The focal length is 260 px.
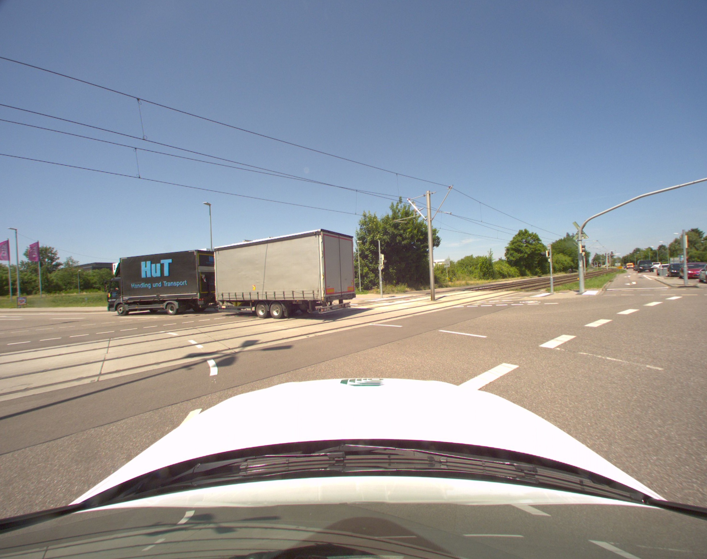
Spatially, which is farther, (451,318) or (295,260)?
(295,260)

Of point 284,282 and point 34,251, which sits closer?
point 284,282

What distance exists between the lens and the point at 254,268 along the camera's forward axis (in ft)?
42.2

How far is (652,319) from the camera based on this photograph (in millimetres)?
7340

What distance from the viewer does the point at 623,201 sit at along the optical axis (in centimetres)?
1605

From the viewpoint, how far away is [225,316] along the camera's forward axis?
13.8 metres

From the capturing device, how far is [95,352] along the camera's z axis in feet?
23.9

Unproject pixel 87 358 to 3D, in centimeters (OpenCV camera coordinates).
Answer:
(-691, 203, 675)

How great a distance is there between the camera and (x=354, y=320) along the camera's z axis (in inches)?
418

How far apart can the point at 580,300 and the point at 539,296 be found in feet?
10.3

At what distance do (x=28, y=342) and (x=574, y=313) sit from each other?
749 inches

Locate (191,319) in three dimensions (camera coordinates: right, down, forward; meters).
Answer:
(-8.42, 2.09, 13.35)

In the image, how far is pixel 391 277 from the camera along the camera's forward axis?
30.2m

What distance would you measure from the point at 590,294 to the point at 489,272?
3391 centimetres

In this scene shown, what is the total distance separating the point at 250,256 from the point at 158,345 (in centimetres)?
605

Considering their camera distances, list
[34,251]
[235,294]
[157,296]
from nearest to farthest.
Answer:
1. [235,294]
2. [157,296]
3. [34,251]

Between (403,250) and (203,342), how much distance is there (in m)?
26.6

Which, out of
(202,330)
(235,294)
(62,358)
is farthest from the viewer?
(235,294)

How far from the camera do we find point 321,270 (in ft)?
35.5

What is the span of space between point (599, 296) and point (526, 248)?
50770 millimetres

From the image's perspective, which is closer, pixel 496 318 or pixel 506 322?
pixel 506 322

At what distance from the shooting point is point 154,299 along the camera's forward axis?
16203 millimetres

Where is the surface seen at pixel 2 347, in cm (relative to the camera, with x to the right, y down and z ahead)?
(-1142, 220, 848)
